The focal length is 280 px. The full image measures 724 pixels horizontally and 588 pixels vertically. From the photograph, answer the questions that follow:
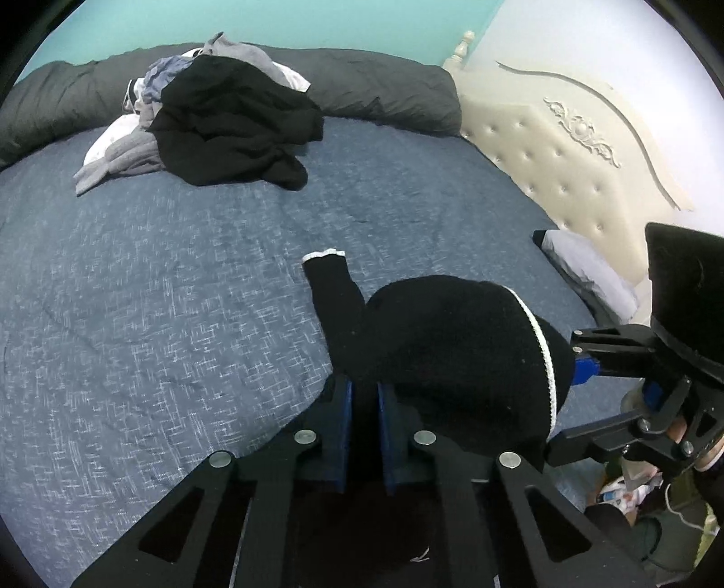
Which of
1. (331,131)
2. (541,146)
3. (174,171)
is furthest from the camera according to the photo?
(541,146)

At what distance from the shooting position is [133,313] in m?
0.21

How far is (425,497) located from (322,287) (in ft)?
0.89

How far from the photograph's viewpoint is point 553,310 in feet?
1.71

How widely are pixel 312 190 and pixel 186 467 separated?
44.1 cm

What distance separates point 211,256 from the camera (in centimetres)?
29.0

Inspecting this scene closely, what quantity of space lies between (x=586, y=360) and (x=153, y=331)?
34.5 centimetres

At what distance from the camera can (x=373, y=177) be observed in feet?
1.82

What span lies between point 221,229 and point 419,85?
35.17 inches

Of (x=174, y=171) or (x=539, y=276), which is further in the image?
(x=539, y=276)

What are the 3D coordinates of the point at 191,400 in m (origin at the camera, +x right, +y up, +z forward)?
(-0.149, -0.080, 0.200)

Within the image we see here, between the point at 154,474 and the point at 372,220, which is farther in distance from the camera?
the point at 372,220

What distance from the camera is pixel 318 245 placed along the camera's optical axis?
0.37m

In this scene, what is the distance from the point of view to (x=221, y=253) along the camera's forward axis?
0.979ft

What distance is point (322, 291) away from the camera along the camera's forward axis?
1.025 feet

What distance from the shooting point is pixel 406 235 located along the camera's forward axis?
1.515ft

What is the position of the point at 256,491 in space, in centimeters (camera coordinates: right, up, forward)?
(-2.6, -4.4, 5.3)

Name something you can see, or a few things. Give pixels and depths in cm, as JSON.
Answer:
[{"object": "dark grey duvet roll", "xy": [385, 91], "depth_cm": 70.7}, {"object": "white-cuffed sleeve", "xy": [331, 281], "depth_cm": 32.0}, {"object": "cream tufted headboard", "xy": [566, 154], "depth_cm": 69.9}]
